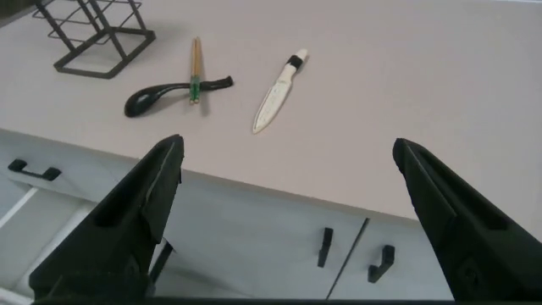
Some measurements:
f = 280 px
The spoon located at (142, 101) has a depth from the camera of three hundred eighty millimetres.
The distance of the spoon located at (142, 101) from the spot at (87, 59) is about two hundred six millimetres.
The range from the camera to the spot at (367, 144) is three hundred fifty-seven millimetres.
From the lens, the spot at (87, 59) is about four hundred eighty-six millimetres away.
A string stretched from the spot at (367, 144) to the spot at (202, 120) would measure two hundred twenty-four millimetres.
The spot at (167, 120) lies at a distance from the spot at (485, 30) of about six hundred thirty-four millimetres.
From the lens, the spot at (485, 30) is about five hundred forty-nine millimetres away.
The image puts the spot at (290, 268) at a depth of five hundred eighty-nine millimetres.
